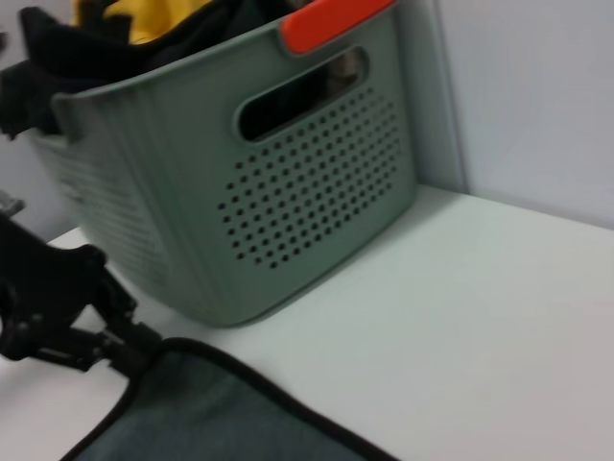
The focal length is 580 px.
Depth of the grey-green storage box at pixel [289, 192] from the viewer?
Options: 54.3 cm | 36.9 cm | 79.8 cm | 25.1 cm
54.3 cm

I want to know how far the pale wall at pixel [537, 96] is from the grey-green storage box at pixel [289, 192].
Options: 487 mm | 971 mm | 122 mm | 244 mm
244 mm

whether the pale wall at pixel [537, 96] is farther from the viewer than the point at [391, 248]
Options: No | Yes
No

